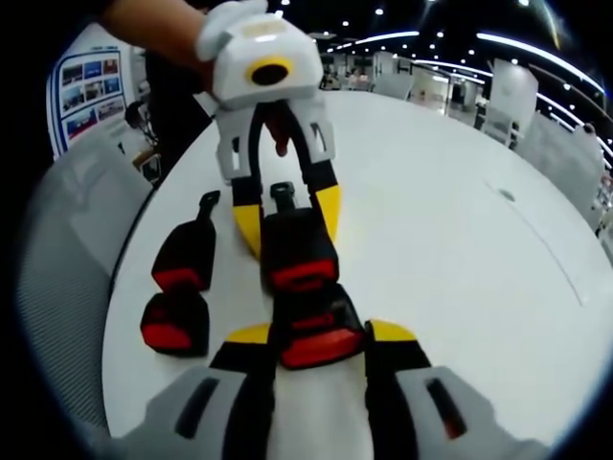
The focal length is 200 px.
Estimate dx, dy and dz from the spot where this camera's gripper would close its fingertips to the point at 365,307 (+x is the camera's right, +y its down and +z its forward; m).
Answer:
(0.033, -0.010, 0.010)

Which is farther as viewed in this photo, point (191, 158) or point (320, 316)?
point (191, 158)

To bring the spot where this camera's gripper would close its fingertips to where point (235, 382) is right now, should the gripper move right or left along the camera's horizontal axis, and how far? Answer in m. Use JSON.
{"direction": "left", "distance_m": 0.030}

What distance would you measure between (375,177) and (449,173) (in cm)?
15.0

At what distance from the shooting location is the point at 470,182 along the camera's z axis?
0.261 meters

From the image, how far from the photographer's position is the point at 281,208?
0.207 m

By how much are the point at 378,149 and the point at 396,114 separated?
1.484 feet

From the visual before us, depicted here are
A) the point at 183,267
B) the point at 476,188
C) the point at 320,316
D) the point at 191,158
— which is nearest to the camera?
the point at 320,316

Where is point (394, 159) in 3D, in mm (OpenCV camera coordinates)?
(136, -128, 307)

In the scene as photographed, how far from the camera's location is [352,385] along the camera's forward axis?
0.096m

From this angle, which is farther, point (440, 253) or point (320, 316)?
point (440, 253)

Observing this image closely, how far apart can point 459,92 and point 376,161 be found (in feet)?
20.881

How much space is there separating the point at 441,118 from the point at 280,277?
1031mm

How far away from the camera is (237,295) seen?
0.478 feet

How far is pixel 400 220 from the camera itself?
19.7 cm

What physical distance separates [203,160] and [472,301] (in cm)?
48.7

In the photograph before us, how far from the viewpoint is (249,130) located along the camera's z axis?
0.441 ft

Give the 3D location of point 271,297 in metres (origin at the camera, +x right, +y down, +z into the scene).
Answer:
(-0.032, 0.047, 0.144)

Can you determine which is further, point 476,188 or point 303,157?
point 476,188

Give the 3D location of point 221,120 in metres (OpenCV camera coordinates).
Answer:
(-0.071, -0.088, 0.125)

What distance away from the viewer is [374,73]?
4.237m

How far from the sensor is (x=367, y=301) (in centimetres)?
13.8

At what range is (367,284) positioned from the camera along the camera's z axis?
14.9 centimetres

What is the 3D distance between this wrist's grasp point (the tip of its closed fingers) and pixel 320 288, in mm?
27

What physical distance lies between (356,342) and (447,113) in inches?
244.98

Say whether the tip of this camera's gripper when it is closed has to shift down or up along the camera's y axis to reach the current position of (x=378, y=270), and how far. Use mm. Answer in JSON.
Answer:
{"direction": "up", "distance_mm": 33}

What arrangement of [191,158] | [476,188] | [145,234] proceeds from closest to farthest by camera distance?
[145,234] < [476,188] < [191,158]
